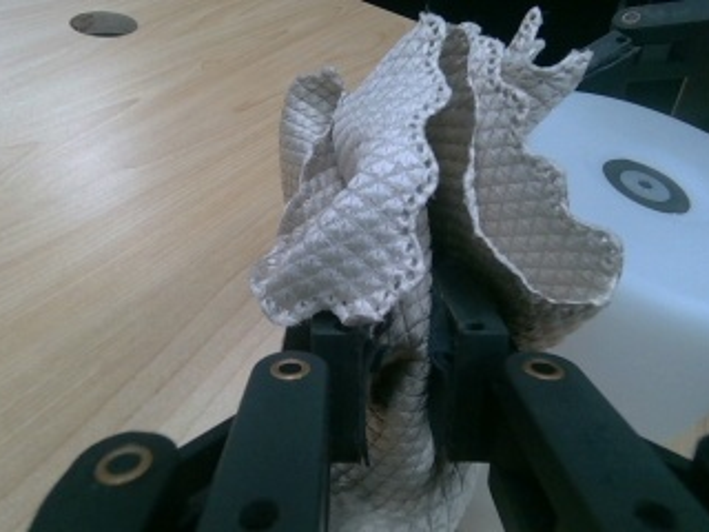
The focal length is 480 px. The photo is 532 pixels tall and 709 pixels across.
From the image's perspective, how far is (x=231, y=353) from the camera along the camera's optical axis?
0.640 ft

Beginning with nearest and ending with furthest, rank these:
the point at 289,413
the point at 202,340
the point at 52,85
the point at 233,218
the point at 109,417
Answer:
1. the point at 289,413
2. the point at 109,417
3. the point at 202,340
4. the point at 233,218
5. the point at 52,85

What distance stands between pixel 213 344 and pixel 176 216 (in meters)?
0.081

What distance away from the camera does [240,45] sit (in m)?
0.390

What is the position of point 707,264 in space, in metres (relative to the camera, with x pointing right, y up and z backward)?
(0.070, 0.000, -0.097)

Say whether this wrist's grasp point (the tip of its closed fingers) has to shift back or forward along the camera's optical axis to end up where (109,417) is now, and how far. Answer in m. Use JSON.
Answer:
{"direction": "forward", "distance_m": 0.054}

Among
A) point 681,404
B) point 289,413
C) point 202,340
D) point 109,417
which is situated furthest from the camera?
point 202,340

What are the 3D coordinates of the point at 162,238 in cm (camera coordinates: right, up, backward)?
(-9.3, 1.3, -23.0)

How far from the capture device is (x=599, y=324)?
0.269 feet

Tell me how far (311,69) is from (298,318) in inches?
13.49

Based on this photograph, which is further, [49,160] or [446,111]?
[49,160]

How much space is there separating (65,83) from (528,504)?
35.5cm

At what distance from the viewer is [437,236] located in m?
0.092

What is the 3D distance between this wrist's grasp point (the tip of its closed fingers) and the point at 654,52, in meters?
0.113

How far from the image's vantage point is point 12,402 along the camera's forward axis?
16.4 cm

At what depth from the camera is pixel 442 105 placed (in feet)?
0.257

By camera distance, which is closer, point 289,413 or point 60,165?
point 289,413

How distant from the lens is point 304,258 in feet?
0.256

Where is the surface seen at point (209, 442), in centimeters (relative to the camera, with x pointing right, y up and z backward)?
(-2.1, -2.5, -6.8)

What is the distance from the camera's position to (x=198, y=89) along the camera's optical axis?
1.086 ft

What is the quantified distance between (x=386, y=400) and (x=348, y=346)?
1.7 cm

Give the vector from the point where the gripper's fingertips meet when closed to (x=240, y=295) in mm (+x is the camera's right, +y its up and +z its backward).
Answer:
(-58, -6, -102)

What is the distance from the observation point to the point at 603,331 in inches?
3.23

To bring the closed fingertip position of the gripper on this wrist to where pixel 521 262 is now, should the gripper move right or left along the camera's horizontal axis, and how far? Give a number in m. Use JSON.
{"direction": "right", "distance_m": 0.023}

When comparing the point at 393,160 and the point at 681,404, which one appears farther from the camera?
the point at 681,404

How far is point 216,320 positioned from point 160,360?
2.8 centimetres

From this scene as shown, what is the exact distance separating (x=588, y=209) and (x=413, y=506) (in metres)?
0.063
